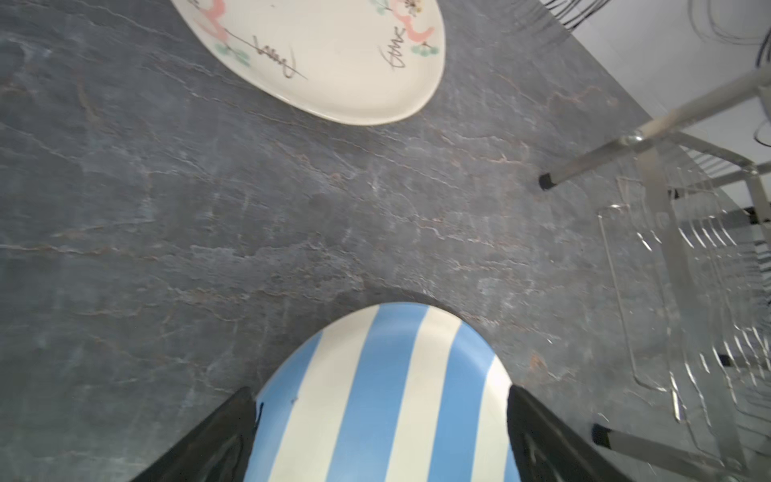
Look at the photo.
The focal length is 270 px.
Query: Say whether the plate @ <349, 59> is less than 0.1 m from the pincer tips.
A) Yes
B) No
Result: B
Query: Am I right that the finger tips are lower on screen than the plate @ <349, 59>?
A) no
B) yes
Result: B
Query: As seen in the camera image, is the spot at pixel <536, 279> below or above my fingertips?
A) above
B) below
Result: A
